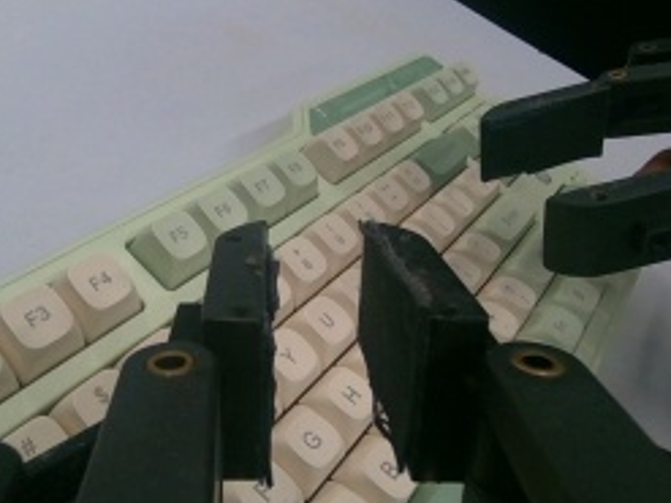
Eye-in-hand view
Which one is more in the foreground, the keyboard seen at <88, 292> or the letter keys seen at <327, 319>?
[A] the keyboard
[B] the letter keys
Answer: A
Which one is more in the foreground, the spot at <25, 169> or the spot at <66, 262>?
[A] the spot at <66, 262>
[B] the spot at <25, 169>
Answer: A
Which one is more in the foreground, the spot at <656, 398> or the spot at <607, 14>?
[A] the spot at <656, 398>
[B] the spot at <607, 14>
Answer: A
